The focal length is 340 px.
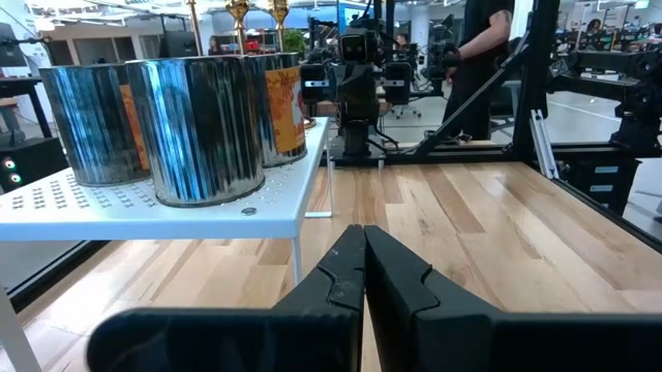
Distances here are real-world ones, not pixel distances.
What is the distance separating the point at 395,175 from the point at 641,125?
0.573 metres

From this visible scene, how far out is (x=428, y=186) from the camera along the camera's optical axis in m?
0.584

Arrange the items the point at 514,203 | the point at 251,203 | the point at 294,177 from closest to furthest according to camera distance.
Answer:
the point at 251,203 → the point at 294,177 → the point at 514,203

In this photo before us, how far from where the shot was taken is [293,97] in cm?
27.2

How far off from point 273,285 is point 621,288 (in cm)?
35.2

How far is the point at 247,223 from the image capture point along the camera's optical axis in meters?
0.197

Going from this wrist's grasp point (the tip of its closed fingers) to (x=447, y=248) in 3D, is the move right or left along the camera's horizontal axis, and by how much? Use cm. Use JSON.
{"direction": "right", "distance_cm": 12.9}

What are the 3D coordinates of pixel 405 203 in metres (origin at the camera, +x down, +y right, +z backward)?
(0.022, 0.114, -0.529)

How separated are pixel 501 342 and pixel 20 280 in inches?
21.39

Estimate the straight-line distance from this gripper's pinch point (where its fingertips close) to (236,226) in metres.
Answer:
0.112

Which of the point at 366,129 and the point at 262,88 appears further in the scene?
the point at 366,129

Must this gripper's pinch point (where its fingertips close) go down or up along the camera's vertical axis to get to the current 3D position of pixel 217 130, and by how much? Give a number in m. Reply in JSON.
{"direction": "up", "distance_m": 0.056}

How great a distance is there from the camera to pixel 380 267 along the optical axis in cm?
8.1

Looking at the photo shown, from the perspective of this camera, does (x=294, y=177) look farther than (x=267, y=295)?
No

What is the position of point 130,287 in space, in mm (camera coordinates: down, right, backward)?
(112, -230, -377)

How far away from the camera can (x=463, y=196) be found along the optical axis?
21.10 inches

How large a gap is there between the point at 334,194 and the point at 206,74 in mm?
393

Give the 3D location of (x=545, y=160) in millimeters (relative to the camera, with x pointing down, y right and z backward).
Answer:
(-55, 407, -638)

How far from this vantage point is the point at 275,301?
1.125ft

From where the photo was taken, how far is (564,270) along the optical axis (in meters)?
0.358

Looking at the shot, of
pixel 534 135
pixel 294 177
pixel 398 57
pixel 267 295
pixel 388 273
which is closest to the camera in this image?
pixel 388 273

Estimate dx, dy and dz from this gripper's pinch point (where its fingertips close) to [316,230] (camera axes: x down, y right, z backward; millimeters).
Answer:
(39, -34, -358)

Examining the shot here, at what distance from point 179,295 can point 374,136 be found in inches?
22.65

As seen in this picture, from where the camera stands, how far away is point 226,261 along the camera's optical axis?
41.2 centimetres

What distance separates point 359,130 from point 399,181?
0.554 ft

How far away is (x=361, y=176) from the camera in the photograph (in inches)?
25.42
